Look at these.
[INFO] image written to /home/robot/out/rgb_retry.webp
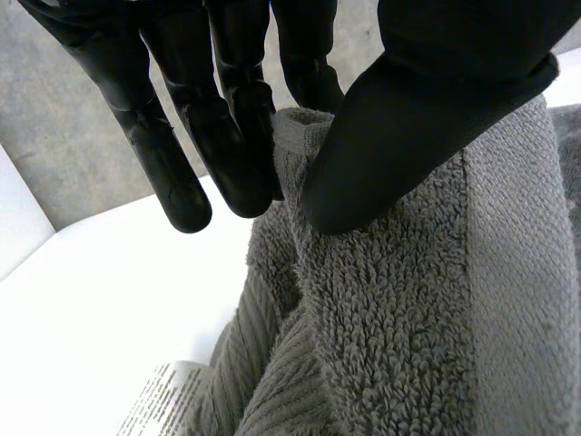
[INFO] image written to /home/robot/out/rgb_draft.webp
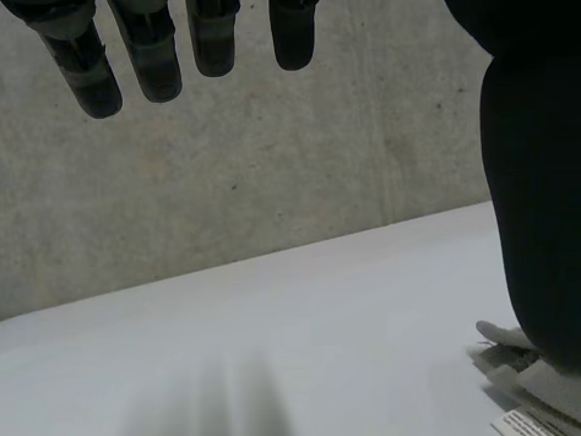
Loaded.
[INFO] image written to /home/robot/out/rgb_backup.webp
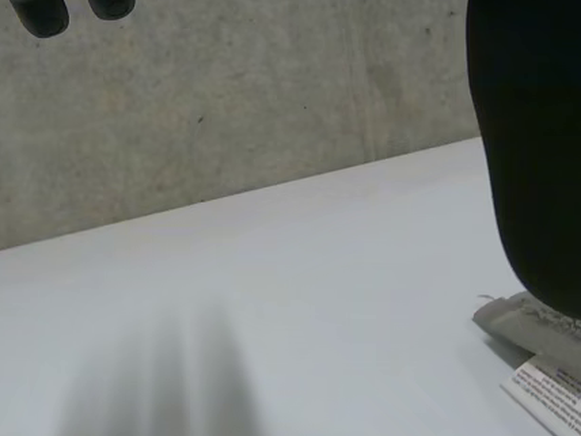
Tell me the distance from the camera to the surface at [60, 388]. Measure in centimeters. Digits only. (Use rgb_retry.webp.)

25.0

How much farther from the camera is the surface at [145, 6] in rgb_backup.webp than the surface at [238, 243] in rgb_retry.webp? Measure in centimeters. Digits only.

22.3

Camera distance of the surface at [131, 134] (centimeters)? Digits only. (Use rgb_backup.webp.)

62.7

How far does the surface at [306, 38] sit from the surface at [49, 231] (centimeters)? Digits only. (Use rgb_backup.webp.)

38.9

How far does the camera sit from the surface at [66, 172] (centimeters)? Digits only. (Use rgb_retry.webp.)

63.5

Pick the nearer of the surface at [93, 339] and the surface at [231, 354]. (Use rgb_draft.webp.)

surface at [231, 354]

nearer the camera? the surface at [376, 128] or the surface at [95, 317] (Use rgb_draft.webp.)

surface at [95, 317]

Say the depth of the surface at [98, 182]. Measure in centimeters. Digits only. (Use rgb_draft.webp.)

62.4

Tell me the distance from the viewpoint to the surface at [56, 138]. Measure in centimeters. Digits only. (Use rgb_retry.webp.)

61.3

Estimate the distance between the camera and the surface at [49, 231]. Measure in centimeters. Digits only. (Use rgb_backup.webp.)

63.2

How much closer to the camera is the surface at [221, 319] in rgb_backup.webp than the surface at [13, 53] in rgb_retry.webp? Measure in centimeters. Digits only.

19.4

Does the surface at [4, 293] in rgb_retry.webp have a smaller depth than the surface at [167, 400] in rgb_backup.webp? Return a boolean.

False

